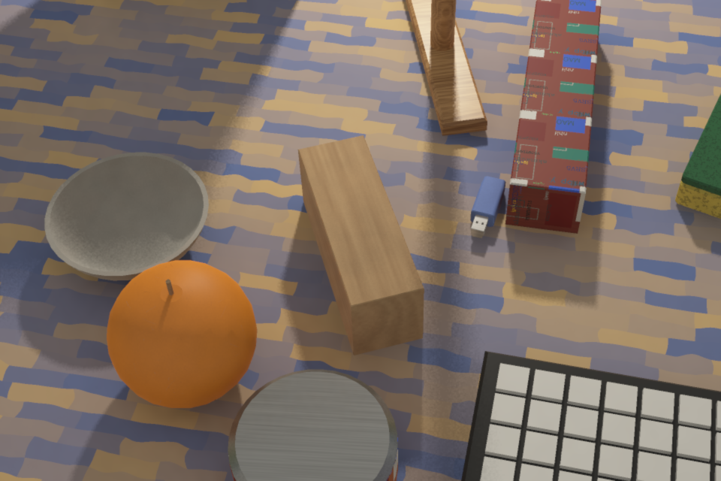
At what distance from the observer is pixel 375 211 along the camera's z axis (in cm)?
60.8

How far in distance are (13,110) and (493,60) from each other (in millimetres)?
337

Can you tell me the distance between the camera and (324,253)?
2.059 feet

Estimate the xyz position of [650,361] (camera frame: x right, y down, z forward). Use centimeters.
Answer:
(16.1, 6.8, 59.5)

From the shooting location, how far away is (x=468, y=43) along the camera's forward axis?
76.9cm

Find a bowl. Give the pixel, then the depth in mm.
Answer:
(126, 215), 670 mm

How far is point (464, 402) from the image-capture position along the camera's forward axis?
22.92 inches

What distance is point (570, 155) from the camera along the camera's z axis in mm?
644

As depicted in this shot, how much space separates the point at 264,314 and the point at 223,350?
3.25 inches

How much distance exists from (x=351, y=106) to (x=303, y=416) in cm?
26.5

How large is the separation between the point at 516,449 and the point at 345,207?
167 mm

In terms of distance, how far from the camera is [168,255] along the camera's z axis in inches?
25.46

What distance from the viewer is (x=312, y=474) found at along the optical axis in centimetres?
51.9

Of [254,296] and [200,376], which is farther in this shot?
[254,296]

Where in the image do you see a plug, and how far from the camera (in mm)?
(487, 205), 656 mm

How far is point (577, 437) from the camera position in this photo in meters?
0.551

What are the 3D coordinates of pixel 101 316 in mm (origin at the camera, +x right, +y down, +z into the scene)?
(-152, 45, 626)

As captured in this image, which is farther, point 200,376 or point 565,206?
point 565,206

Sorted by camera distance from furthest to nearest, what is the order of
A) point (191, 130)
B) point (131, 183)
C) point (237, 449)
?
point (191, 130), point (131, 183), point (237, 449)
